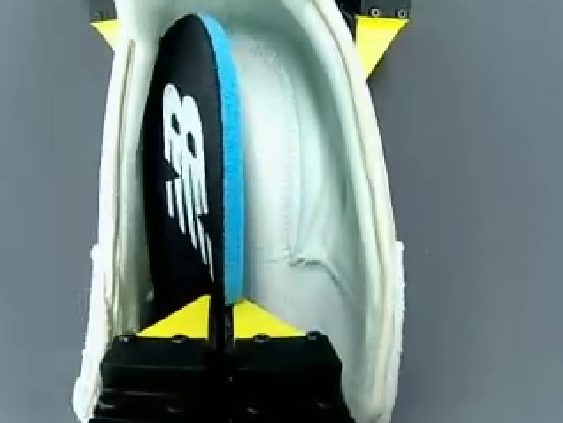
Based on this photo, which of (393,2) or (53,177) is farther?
(53,177)

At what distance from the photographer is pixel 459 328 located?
0.17 meters

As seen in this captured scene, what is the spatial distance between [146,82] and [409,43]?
0.13m

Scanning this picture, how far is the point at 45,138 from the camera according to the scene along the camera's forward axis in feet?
0.58

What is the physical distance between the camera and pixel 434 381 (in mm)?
176

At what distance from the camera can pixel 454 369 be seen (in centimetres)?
17.5

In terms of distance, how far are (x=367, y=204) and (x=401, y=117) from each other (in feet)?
0.30

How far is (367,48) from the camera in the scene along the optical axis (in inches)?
5.11

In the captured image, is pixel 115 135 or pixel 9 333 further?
pixel 9 333

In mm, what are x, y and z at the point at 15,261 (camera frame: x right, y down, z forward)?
(-159, 36, 184)

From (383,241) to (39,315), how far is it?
201 millimetres

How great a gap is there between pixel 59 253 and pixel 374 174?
0.574 ft

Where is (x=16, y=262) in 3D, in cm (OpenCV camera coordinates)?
(-15.8, 3.7, 18.4)

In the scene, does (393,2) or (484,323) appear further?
(484,323)

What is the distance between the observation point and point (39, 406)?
190 mm

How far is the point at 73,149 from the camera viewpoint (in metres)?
0.18

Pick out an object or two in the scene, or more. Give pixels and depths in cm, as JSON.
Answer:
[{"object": "shoe", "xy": [330, 170], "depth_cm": 11.5}]

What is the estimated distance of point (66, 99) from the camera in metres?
0.18
